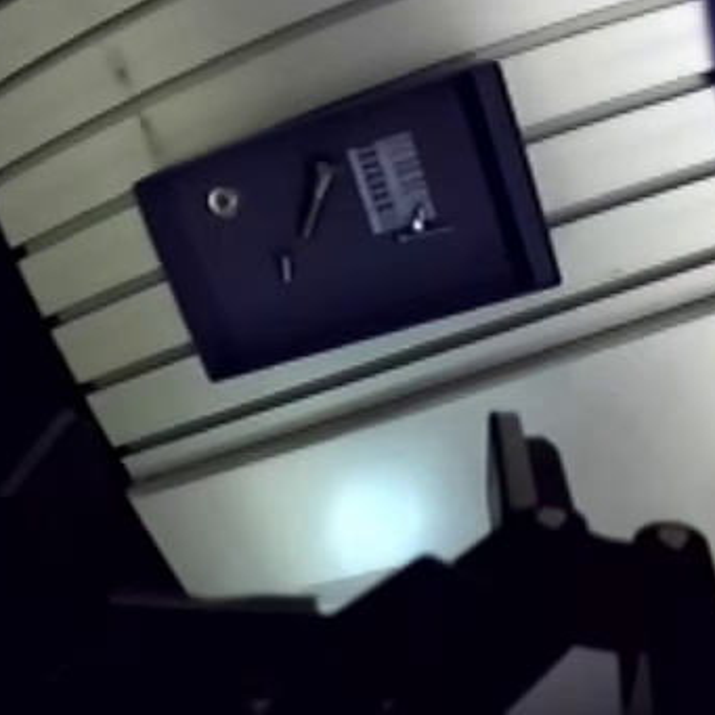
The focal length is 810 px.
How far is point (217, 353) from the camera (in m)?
0.461
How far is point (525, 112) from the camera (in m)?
0.424
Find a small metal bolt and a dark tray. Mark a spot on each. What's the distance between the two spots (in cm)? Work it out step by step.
Small metal bolt: pixel (225, 198), depth ~ 44.2 cm
Dark tray: pixel (420, 141), depth ~ 42.6 cm
Difference in the image plane ~ 11.4 cm
Depth difference = 44.2 - 42.6 = 1.6 cm
Total distance = sqrt(difference in the image plane**2 + depth difference**2) = sqrt(11.4**2 + 1.6**2) = 11.5 cm
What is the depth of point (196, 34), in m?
0.413
